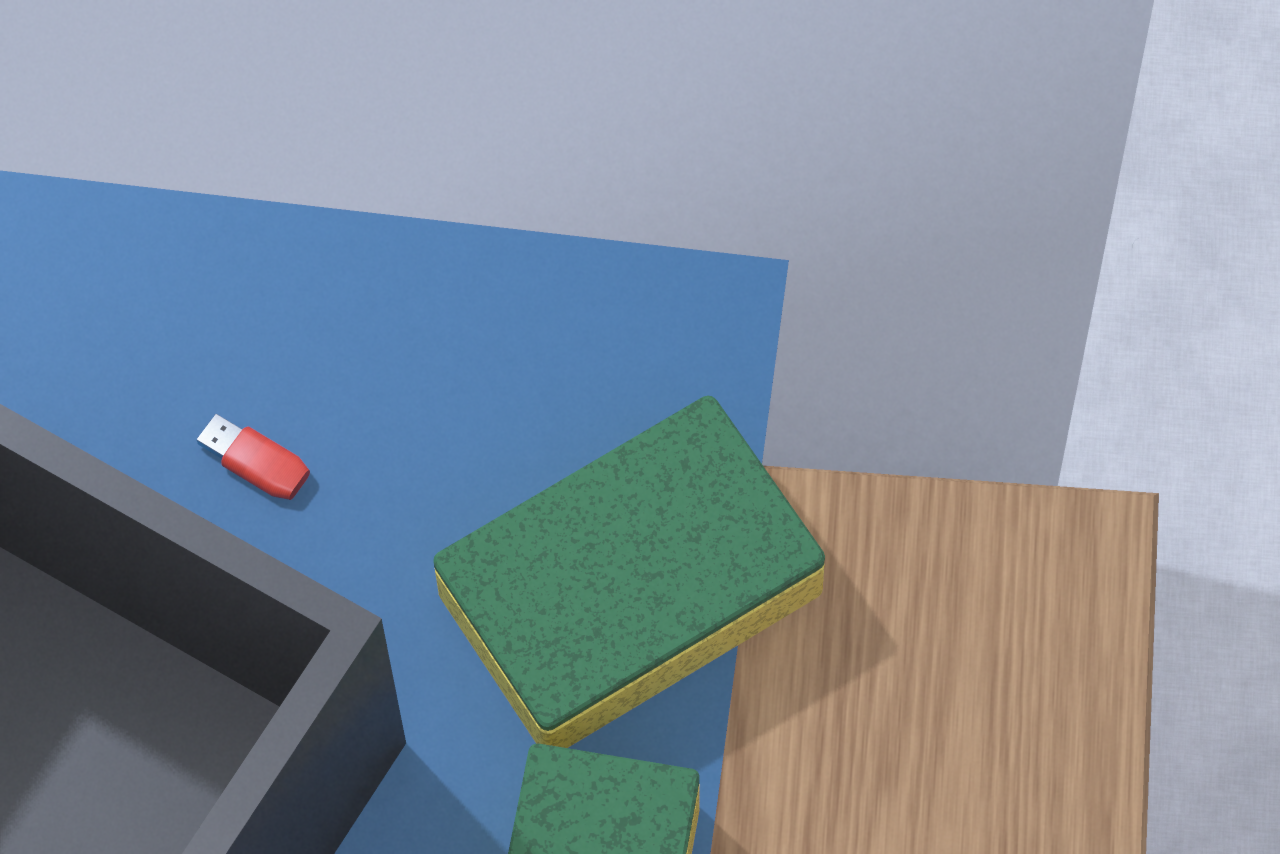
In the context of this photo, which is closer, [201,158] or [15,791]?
[15,791]

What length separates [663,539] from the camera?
1434 mm

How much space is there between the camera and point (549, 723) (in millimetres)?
1409

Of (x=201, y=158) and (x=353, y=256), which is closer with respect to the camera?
(x=353, y=256)

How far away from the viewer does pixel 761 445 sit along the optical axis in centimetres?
148.4

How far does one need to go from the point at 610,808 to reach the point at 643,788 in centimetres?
1.3

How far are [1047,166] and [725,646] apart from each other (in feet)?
1.920

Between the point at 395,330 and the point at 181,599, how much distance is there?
15.5 centimetres

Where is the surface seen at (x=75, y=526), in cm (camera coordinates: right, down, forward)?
(-18.6, 3.3, 139.2)

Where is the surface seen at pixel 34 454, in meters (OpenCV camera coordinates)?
(-0.195, 0.009, 1.355)

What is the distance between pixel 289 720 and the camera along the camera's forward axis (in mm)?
1318

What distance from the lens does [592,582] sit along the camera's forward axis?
142.8 cm

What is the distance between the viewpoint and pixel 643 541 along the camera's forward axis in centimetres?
143.4

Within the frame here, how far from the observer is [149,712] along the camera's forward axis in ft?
4.737

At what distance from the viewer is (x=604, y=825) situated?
54.75 inches

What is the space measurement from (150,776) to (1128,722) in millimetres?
334

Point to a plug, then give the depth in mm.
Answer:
(255, 458), 1475 mm

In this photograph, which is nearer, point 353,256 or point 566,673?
point 566,673
